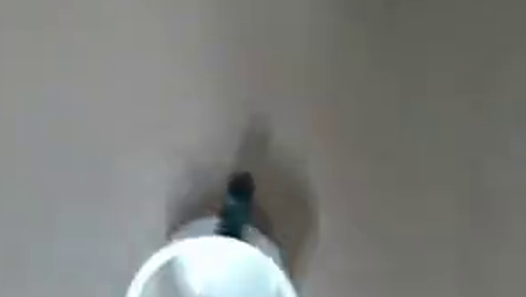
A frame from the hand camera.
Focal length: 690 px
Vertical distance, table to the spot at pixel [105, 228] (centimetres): 0.0
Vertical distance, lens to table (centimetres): 43.8
